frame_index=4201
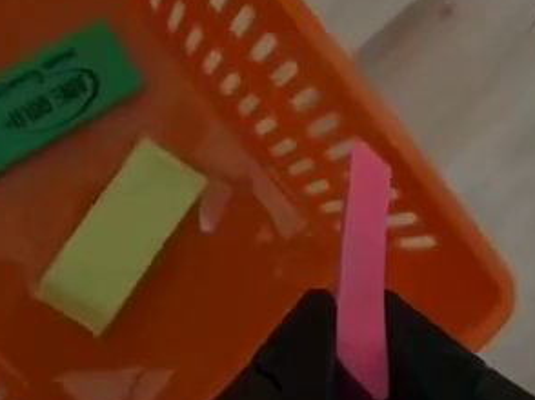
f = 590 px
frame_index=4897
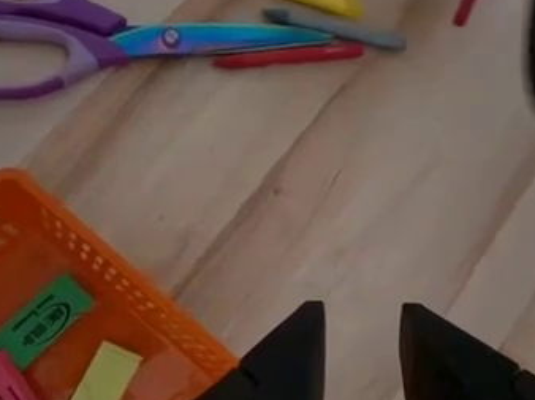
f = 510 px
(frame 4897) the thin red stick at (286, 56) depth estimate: 28.3 cm
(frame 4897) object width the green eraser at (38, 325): 2.0 cm
